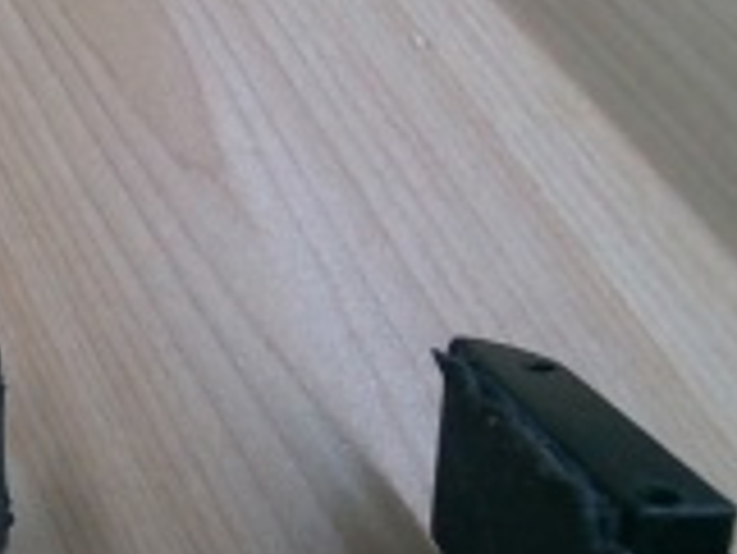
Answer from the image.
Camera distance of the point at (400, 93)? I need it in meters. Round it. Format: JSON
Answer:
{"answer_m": 0.15}
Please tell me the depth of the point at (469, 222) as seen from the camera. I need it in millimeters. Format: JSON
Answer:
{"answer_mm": 137}
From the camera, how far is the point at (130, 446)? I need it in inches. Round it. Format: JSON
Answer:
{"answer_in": 4}
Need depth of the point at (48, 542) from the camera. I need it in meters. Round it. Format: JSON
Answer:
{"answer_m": 0.10}
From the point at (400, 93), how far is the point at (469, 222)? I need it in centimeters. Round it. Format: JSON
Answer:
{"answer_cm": 2}
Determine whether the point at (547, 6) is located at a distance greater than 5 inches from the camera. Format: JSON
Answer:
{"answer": true}
